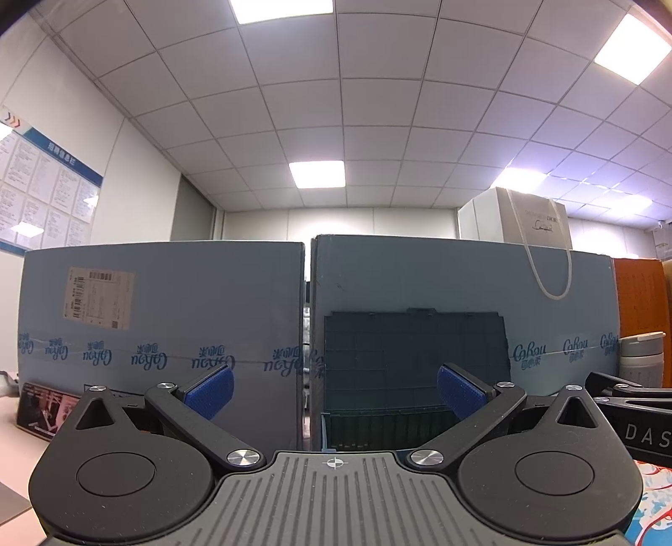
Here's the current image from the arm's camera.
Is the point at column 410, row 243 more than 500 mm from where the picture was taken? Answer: No.
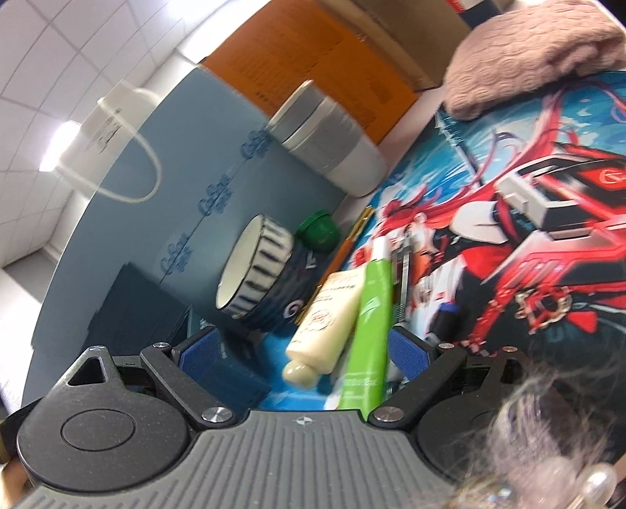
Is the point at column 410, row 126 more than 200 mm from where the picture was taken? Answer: Yes.
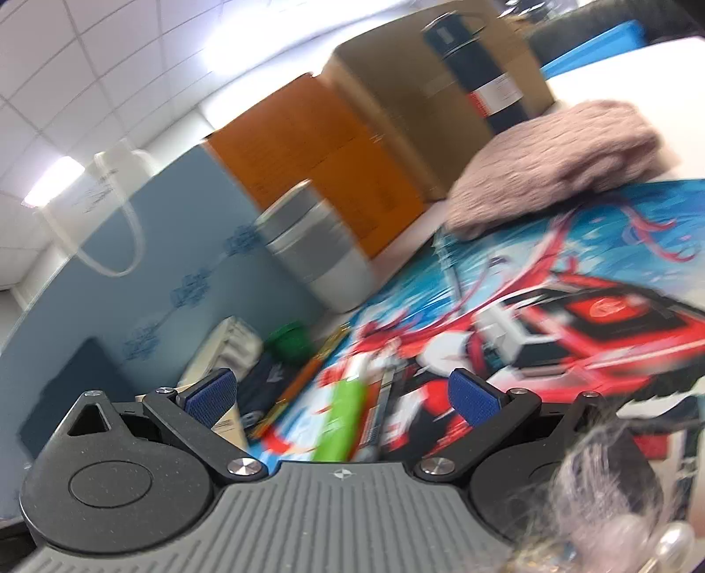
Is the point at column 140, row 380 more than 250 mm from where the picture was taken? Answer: Yes.
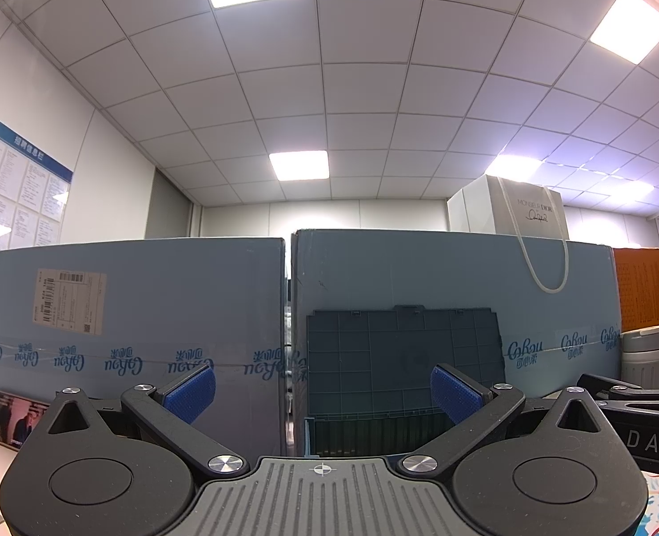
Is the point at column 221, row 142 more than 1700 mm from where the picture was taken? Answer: Yes.
